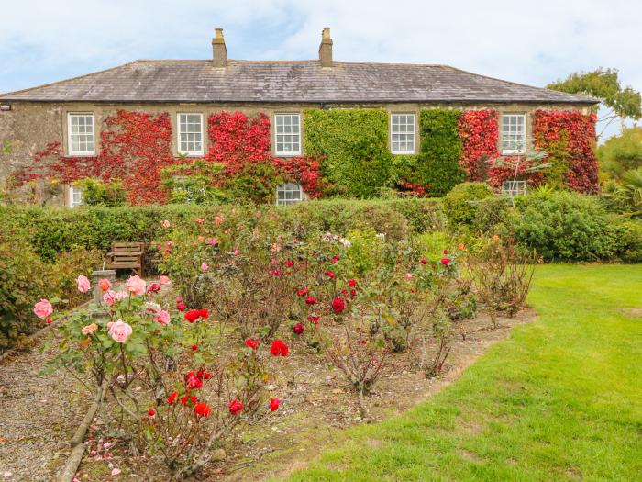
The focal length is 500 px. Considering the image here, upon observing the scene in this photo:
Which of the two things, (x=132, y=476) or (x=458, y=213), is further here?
(x=458, y=213)

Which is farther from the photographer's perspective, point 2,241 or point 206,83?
point 206,83

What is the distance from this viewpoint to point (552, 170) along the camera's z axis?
20.4 m

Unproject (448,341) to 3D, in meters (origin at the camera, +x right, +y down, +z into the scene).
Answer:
(1.29, 1.01, 5.11)

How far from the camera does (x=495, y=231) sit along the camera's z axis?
42.7ft

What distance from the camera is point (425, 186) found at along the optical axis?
19.8m

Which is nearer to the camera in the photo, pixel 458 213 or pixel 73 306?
pixel 73 306

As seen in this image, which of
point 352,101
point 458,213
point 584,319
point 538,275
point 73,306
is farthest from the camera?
point 352,101

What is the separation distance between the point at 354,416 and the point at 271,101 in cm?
1695

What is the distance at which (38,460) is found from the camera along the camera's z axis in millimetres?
3488

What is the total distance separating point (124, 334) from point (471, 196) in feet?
45.3

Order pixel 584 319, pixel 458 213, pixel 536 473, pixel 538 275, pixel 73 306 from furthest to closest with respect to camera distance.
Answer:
pixel 458 213
pixel 538 275
pixel 73 306
pixel 584 319
pixel 536 473

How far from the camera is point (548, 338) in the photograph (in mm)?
6141

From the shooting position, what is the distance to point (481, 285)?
7.65 meters

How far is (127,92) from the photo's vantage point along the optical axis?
63.6 feet

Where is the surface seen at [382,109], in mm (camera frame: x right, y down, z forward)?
(2415, -5117, 19656)

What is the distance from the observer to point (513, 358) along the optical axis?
5355 millimetres

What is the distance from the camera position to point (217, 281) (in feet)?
20.2

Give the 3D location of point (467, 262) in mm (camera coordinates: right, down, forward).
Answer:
(2202, 317, 7582)

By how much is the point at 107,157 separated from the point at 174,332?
17969 millimetres

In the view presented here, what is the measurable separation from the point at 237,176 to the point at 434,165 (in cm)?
770

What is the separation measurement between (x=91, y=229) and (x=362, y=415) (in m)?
10.3

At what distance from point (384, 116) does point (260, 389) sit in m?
17.3
